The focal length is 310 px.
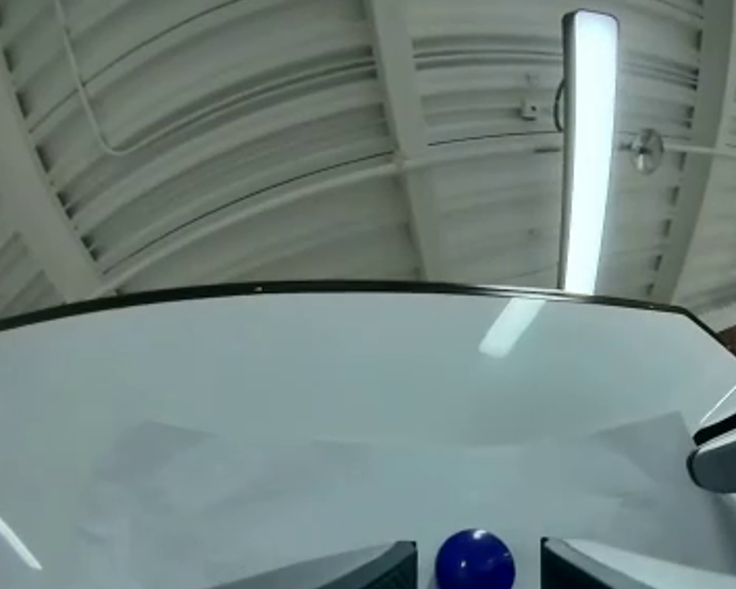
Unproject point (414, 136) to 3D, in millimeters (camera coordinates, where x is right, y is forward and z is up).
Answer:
(143, 1175, 589)

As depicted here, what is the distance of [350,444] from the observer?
0.14 m

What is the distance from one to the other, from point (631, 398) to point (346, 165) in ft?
4.53

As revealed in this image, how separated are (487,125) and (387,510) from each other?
1514mm

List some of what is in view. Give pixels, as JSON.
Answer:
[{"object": "ceiling", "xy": [229, 67]}]

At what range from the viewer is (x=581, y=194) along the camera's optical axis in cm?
104.5

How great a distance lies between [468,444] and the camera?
0.451 feet

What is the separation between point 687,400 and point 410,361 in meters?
0.23

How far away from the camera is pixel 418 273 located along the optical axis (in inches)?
64.29

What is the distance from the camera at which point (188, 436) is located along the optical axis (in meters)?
0.15

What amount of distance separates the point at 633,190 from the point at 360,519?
6.872 feet

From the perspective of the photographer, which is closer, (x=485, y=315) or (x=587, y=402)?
(x=587, y=402)

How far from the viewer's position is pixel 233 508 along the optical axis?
0.12m

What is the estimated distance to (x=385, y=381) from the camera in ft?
0.60

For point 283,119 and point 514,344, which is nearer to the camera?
point 514,344

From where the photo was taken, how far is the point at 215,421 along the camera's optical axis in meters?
0.16

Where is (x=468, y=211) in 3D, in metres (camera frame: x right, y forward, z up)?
(0.462, 1.503, 0.418)

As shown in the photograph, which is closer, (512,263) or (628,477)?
(628,477)
